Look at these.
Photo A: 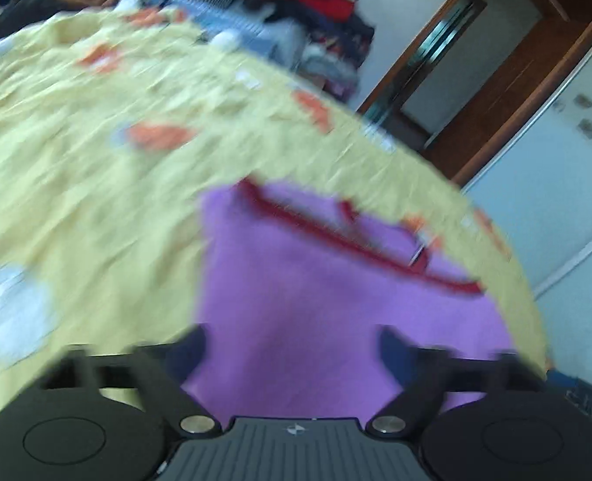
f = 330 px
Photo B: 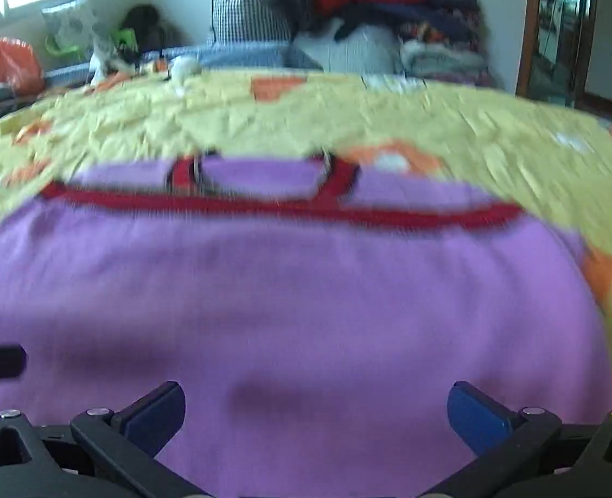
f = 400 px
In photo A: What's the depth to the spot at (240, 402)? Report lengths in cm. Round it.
19

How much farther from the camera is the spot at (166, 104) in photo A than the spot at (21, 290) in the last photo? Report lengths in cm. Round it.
13

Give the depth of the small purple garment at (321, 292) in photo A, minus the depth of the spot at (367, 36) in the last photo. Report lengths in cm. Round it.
-142

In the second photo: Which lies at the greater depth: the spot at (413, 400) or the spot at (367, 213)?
spot at (367, 213)

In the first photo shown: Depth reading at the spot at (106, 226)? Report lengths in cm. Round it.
23

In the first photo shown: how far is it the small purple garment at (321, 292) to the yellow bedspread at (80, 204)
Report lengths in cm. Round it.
23

